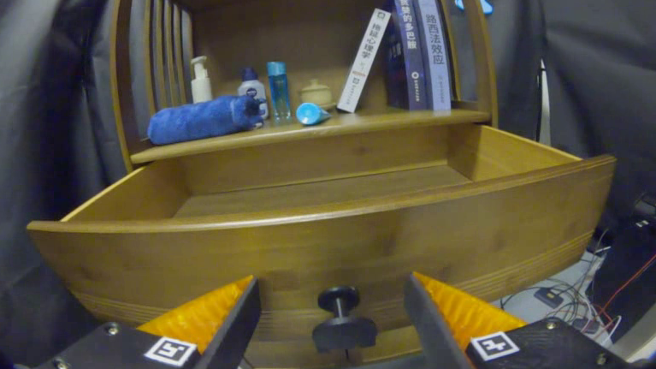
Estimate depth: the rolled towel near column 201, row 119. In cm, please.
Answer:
36.3 cm
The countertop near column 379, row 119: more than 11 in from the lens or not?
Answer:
yes
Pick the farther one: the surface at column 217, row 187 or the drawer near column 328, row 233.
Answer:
the surface at column 217, row 187
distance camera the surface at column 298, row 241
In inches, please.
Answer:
5.6 in
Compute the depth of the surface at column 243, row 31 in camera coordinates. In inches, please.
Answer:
21.6 in
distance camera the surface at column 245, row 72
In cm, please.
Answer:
54.3 cm
